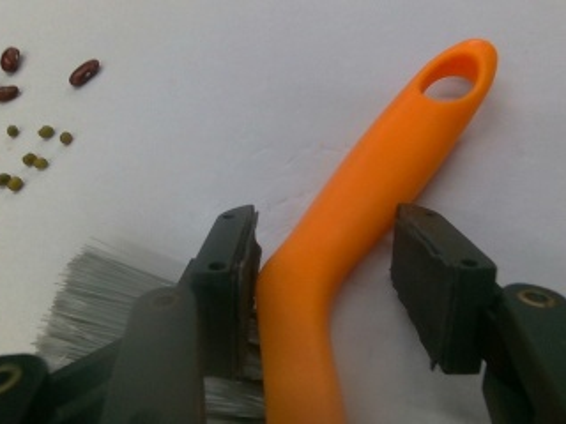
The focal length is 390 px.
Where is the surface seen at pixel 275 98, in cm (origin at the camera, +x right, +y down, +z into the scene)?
(-0.3, -4.5, 15.0)

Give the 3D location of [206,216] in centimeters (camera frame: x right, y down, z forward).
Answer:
(-2.6, 0.1, 12.9)

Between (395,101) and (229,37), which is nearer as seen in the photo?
(395,101)

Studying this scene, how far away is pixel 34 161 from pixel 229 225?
0.111 metres

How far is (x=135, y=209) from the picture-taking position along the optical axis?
0.135 metres

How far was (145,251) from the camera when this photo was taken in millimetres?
126

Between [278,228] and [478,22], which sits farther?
[478,22]

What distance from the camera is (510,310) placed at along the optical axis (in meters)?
0.061

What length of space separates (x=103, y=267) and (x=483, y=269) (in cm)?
11.1

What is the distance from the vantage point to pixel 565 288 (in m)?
0.099

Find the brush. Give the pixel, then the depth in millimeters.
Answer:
(377,186), 92 millimeters

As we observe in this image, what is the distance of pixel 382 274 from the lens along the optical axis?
106mm

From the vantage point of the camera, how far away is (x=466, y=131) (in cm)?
12.8

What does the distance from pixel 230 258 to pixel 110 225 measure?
0.078 metres

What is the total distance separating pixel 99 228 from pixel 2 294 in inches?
1.44

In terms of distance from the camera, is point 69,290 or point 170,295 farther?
point 69,290

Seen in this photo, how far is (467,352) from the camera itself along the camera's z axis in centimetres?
6.9

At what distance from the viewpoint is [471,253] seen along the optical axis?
7.0 cm
